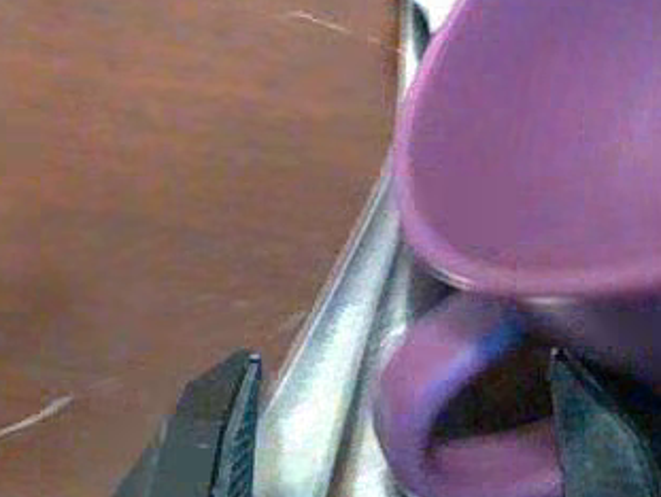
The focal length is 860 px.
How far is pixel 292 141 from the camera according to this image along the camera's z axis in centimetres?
16.3

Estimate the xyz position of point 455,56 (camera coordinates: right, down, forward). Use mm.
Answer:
(17, -27, 121)

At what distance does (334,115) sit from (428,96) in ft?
0.17

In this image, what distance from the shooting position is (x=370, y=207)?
14.9cm

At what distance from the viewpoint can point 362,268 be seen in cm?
14.0

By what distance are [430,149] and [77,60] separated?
0.10 meters

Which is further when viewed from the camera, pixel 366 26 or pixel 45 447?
pixel 366 26

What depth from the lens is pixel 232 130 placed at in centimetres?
16.6

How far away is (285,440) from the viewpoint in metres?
0.12

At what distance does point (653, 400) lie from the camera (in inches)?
3.40

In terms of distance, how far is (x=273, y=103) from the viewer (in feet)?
0.56

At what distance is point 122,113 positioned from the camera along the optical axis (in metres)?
0.17

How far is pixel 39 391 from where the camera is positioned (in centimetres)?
13.4

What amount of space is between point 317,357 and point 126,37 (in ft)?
0.31

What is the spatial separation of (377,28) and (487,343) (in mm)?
98

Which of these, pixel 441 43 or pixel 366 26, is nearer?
pixel 441 43

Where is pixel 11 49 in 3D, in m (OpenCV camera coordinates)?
(-0.071, -0.044, 0.190)

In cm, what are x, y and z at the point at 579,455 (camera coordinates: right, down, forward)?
(2.7, 2.3, 9.3)

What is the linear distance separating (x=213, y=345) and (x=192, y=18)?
8.6 cm

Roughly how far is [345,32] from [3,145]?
0.07 metres
